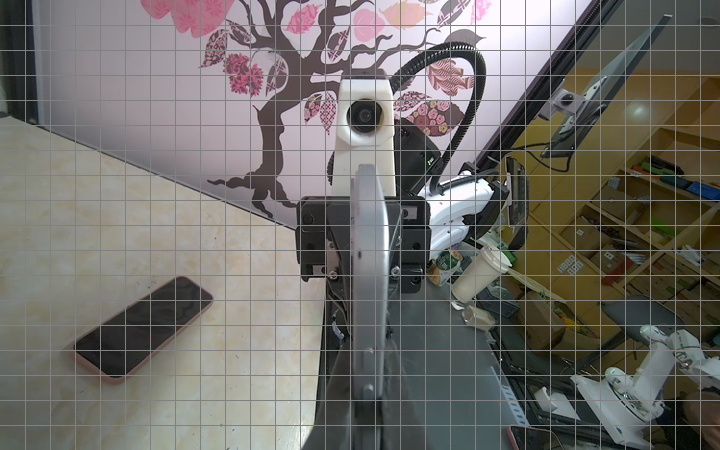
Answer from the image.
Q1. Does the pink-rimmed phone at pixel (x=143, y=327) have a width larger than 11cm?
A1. no

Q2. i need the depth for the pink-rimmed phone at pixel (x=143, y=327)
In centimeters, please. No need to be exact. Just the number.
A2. 34

